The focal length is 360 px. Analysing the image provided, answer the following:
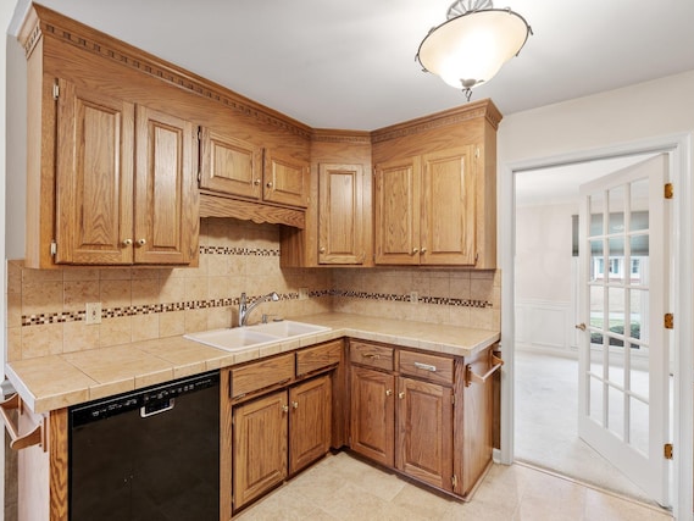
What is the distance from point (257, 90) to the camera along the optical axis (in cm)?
219

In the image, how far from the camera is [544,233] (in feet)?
19.0

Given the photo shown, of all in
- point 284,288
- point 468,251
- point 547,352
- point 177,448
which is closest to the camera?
point 177,448

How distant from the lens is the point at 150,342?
207 centimetres

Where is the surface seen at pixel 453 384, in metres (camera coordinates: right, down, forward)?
(0.61, 0.72, 2.10)

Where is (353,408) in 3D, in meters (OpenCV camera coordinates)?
(0.04, 1.04, 2.52)

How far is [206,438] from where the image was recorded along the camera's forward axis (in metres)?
1.73

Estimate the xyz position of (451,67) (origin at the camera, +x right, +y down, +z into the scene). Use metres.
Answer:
(0.40, -0.74, 1.39)

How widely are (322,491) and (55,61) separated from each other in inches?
103

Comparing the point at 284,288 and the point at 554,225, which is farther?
the point at 554,225

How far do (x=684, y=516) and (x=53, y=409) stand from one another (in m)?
3.09

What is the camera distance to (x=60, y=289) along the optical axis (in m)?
1.78

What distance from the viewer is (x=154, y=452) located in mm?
1526

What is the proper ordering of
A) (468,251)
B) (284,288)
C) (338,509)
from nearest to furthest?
(338,509), (468,251), (284,288)

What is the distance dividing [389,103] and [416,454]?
2.25 metres

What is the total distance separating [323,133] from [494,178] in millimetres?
1329

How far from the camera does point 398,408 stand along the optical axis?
2.32 m

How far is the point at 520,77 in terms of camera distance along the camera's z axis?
2.06 meters

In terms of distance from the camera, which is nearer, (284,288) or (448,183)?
(448,183)

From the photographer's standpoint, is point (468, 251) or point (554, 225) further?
point (554, 225)

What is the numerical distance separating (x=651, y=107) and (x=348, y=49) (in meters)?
1.79

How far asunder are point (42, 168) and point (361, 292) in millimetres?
2443

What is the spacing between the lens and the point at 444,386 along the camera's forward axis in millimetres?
2133
